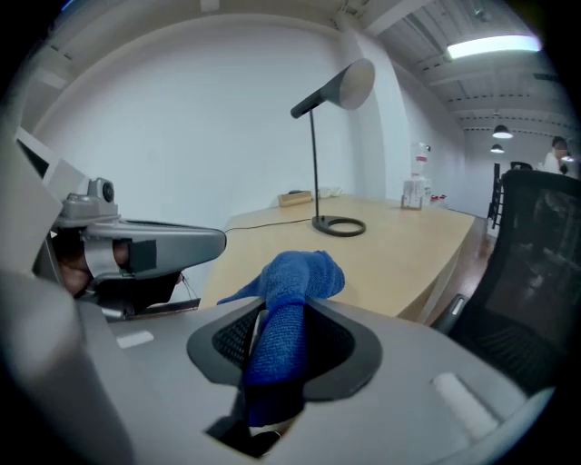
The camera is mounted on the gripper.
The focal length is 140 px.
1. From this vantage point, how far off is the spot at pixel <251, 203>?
approx. 100.6 cm
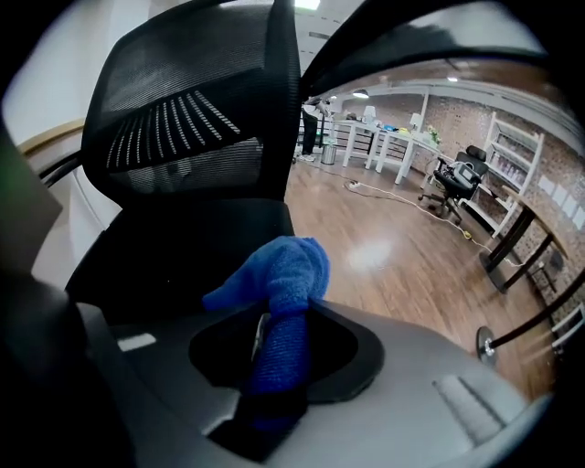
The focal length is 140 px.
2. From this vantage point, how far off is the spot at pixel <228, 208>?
approx. 25.1 cm
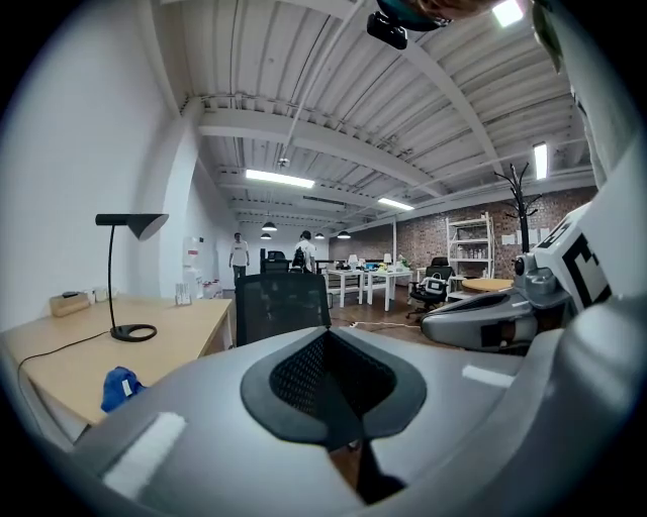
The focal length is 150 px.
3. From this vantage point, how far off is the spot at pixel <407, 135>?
approx. 188.1 cm
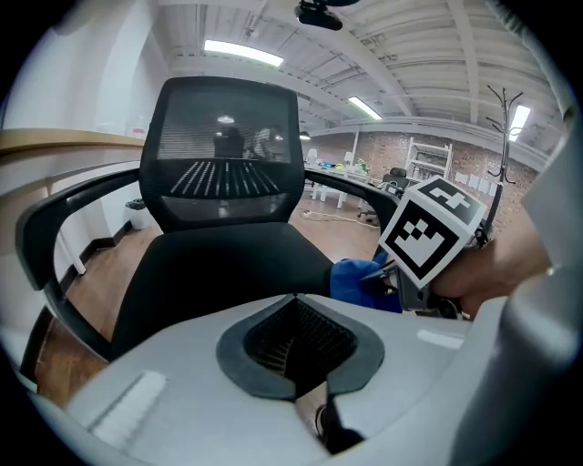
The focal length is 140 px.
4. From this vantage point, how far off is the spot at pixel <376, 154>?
approx. 377.1 cm
